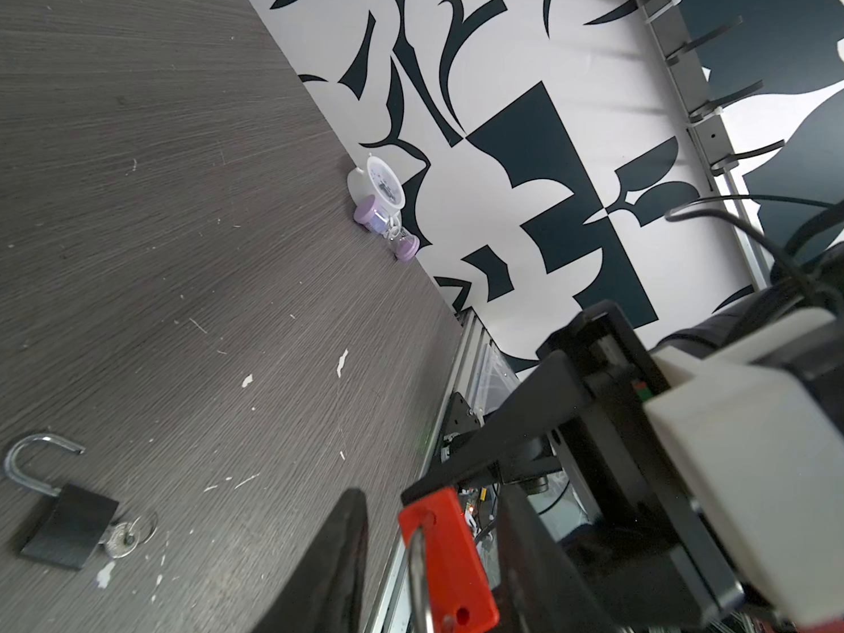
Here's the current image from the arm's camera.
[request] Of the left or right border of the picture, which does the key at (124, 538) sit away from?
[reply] Right.
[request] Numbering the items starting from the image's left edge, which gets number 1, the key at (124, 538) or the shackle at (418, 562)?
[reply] The key.
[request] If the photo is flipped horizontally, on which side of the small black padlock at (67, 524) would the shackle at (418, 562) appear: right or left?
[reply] Left.
